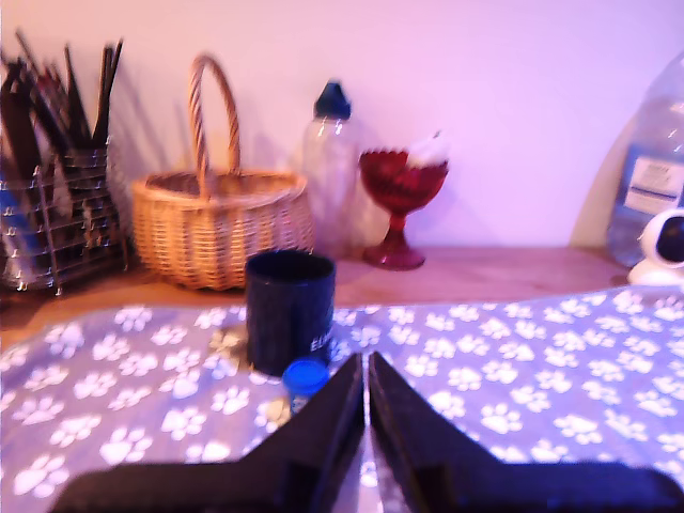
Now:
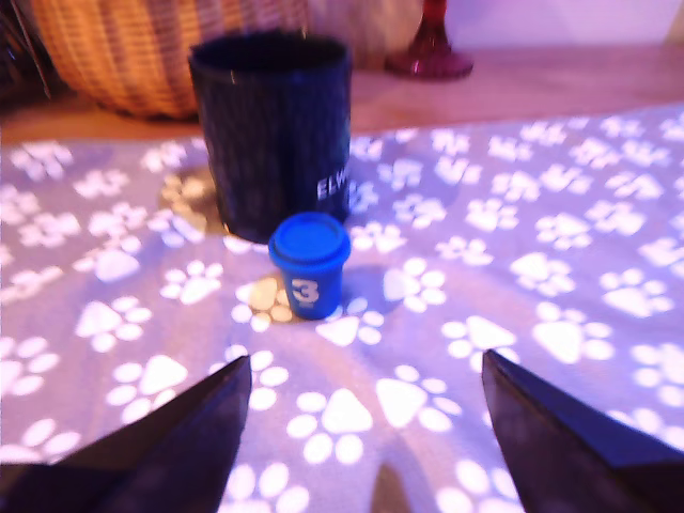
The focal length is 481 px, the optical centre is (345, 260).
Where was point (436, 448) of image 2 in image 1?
[370, 497]
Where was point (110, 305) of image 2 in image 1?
[181, 413]
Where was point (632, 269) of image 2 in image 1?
[502, 404]
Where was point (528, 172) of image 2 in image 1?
[449, 338]
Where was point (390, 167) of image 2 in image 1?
[360, 330]
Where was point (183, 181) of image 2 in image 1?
[223, 334]
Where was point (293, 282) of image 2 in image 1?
[293, 401]
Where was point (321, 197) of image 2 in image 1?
[313, 349]
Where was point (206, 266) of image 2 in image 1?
[239, 391]
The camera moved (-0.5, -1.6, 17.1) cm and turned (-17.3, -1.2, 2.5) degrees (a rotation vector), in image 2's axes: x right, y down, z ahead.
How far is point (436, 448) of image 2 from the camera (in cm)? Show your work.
Match in image 1: (370, 497)
Lens distortion: small
Corrected for the turn = (370, 497) rotated by (17.3, 1.2, -2.5) degrees = (384, 334)
Parallax in y = 334 - 448 = -114 px
Pixels from centre = 334 - 260 = 74 px
Depth = (focal length × move down - pixels from centre × move ahead) / parallax = (481 × (-1.6) - 74 × 17.1) / (-114) = (-769.6 - 1265.4) / (-114) = -2035 / (-114) = 17.9 cm
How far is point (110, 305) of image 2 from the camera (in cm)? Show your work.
Match in image 1: (181, 413)
Lens distortion: small
Corrected for the turn = (181, 413) rotated by (17.3, 1.2, -2.5) degrees = (203, 269)
Parallax in x = 203 - 110 = 93 px
Pixels from centre = 203 - 345 = -142 px
Depth = (focal length × move right - pixels from centre × move ahead) / parallax = (481 × (-0.5) - (-142) × 17.1) / 93 = (-240.5 - (-2428.2)) / 93 = 2187.7 / 93 = 23.5 cm
